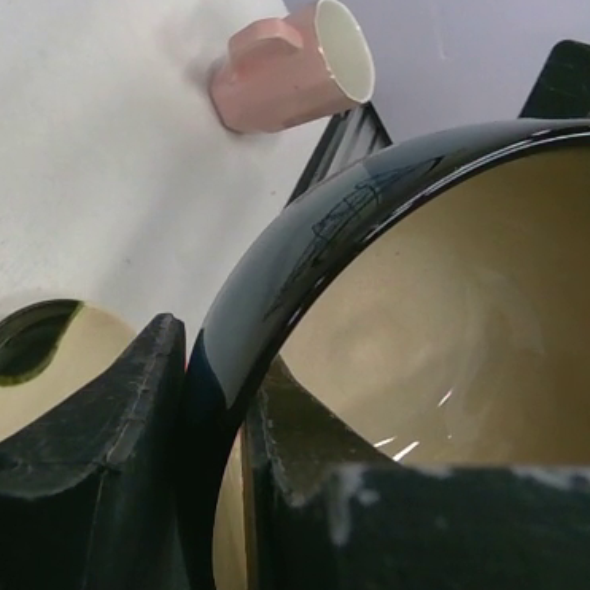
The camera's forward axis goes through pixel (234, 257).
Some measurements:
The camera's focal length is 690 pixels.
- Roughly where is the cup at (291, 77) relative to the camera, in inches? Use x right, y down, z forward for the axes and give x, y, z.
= (1.6, -5.1, 19.6)
